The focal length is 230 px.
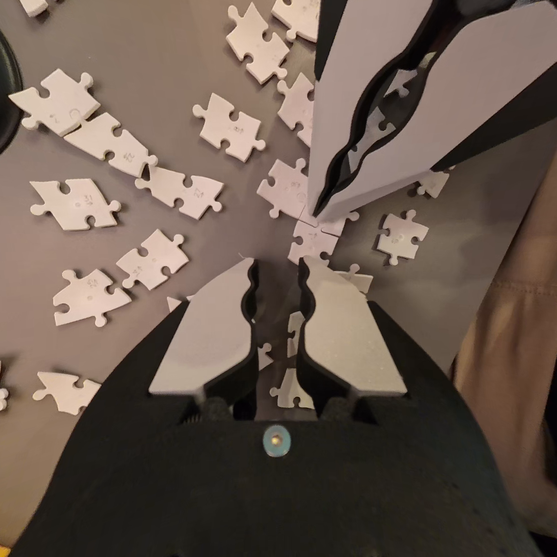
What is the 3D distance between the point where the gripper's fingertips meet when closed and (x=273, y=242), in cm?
1.3

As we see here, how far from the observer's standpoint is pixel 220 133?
0.436 feet

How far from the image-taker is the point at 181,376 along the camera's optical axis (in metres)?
0.066

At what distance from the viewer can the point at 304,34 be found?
0.436ft

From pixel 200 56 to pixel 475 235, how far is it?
20.9cm

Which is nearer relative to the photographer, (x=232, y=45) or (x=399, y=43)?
(x=399, y=43)

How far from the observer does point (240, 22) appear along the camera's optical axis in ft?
0.416

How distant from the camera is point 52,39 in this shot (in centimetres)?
11.7

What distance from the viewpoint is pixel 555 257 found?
189mm

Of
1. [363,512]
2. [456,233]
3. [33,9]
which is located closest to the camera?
[363,512]

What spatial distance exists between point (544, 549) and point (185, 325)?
0.430 meters

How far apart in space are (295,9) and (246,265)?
0.482ft

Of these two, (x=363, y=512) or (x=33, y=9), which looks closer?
(x=363, y=512)

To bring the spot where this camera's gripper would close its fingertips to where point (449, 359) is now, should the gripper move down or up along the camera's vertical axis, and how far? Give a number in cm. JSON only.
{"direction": "down", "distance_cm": 7.1}

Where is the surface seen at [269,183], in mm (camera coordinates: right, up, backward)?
(-5, 58, -142)

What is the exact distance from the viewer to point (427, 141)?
0.277ft

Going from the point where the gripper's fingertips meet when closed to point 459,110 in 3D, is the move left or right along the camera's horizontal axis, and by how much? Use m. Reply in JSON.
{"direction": "right", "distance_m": 0.058}

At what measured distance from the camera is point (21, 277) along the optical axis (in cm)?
12.7

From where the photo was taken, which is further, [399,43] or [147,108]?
[147,108]

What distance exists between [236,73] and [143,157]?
71 mm

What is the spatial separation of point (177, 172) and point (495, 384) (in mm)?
292

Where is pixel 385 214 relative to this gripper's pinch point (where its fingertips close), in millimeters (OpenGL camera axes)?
(71, 32, -13)

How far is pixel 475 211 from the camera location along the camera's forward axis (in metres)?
0.166

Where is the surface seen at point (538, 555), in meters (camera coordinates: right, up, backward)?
(0.043, -0.046, -0.039)

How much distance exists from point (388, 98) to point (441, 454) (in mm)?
182

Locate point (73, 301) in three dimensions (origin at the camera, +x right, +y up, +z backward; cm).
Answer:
(-11.4, -1.3, -13.1)

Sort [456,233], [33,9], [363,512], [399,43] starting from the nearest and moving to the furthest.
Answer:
1. [363,512]
2. [399,43]
3. [33,9]
4. [456,233]
